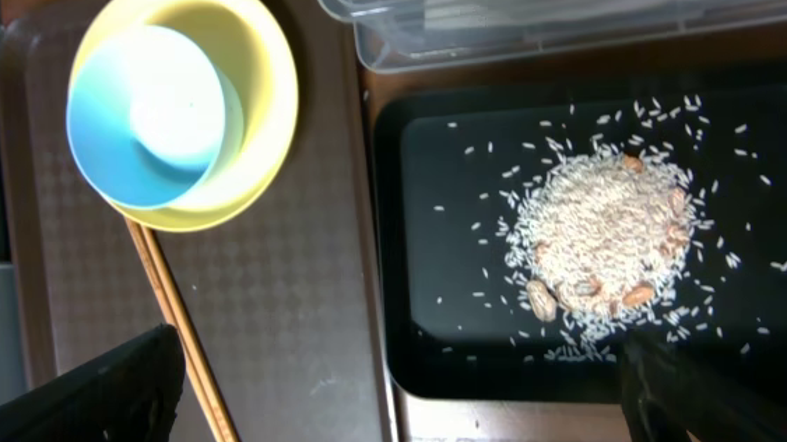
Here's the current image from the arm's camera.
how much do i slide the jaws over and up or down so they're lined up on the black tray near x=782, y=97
22.9 centimeters to the right; 1.6 centimeters up.
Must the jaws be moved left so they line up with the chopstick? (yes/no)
Yes.
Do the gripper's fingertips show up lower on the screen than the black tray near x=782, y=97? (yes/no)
Yes.
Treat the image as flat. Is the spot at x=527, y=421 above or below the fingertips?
Below.
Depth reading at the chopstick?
Around 34.8 centimeters.
